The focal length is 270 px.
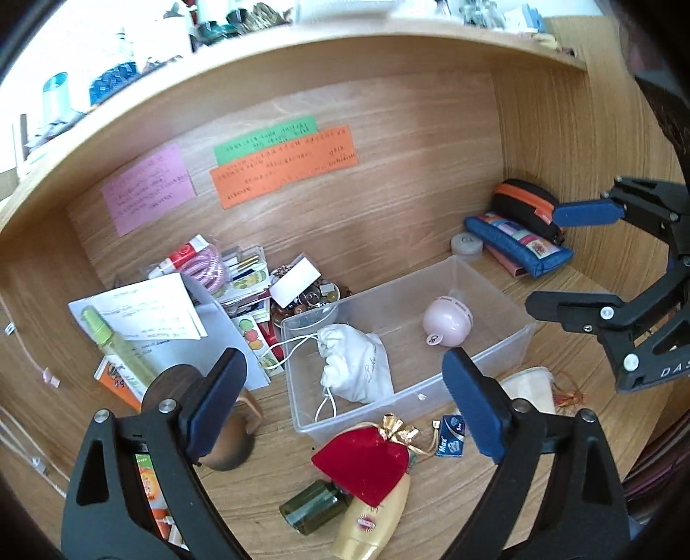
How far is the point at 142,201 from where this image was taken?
0.285 meters

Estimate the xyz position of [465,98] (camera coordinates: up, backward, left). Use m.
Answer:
(0.323, -0.355, -0.215)

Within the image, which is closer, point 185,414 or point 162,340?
point 185,414

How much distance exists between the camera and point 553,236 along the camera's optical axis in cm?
33.7

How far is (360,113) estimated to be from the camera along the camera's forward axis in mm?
331

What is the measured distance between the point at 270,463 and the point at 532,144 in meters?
0.626

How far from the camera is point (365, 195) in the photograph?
1.308 feet

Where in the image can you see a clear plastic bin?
[491,357]

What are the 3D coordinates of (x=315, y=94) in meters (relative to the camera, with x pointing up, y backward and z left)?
(0.252, -0.298, 0.040)

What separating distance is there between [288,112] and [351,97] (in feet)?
0.306

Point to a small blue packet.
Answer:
(450,441)

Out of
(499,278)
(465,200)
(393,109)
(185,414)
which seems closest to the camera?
(185,414)

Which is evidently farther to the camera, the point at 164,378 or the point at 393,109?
the point at 393,109

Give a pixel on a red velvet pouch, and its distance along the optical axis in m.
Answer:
[362, 463], 0.191 m

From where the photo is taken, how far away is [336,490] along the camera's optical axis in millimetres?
179

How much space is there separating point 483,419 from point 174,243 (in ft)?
1.342

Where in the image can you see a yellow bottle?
[371,521]

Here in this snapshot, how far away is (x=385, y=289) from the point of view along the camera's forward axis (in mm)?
341

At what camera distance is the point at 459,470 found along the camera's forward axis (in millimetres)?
189

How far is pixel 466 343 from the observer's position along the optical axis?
315 mm

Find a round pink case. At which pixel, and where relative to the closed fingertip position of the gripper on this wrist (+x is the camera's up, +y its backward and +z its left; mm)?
(446, 321), offset (-13, -153, -115)

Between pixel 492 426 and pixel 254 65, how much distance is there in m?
0.382

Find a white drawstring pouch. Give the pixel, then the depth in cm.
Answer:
[358, 366], 26.7 cm
